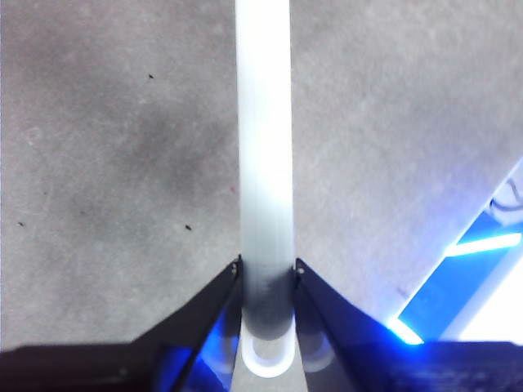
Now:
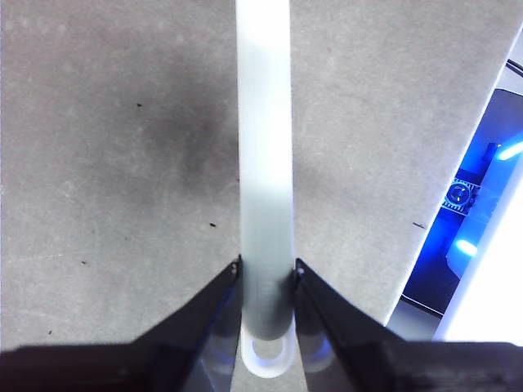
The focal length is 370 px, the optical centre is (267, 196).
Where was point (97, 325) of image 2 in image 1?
[11, 301]
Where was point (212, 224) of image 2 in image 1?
[187, 227]
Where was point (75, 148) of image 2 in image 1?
[60, 95]
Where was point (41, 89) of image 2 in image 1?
[44, 21]
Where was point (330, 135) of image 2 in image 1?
[341, 175]
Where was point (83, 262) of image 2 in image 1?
[21, 224]
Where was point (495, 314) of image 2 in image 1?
out of view
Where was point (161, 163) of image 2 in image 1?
[153, 144]
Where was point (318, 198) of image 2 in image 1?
[309, 234]
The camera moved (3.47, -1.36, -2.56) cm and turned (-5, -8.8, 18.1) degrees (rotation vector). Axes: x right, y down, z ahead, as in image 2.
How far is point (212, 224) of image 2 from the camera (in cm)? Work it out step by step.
Match in image 1: (187, 227)
Lens distortion: small
With the camera's turn undone = (187, 227) rotated by (5, 8.8, -18.1) degrees = (253, 209)
Parallax in x = 253 - 212 = 41 px
Pixels from centre = 253 - 267 = -14 px
Depth = (focal length · move right - pixels from centre · move ahead) / parallax = (370 · 3.47 - (-14) · (-2.56)) / 41 = (1283.9 - 35.84) / 41 = 1248.06 / 41 = 30.4 cm
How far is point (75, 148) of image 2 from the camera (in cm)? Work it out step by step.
Match in image 1: (60, 95)
Lens distortion: small
With the camera's turn undone = (60, 95) rotated by (5, 8.8, -18.1) degrees = (101, 127)
Parallax in x = 101 - 75 = 26 px
Pixels from centre = 101 - 267 = -166 px
Depth = (focal length · move right - pixels from centre · move ahead) / parallax = (370 · 3.47 - (-166) · (-2.56)) / 26 = (1283.9 - 424.96) / 26 = 858.94 / 26 = 33.0 cm
